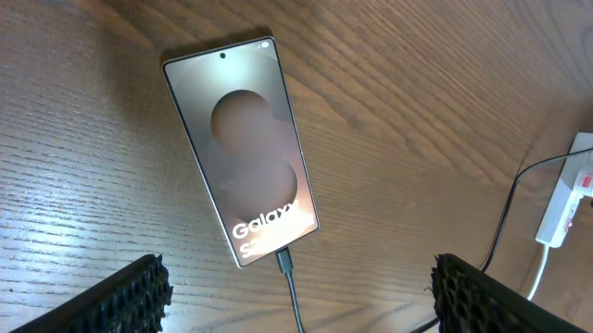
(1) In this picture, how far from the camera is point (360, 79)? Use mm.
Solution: 262
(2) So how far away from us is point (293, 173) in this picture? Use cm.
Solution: 24.0
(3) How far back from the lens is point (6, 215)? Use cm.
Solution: 16.6
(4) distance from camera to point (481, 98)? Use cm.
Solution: 35.6
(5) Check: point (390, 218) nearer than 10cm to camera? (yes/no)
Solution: no
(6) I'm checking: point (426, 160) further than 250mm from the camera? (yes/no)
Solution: yes
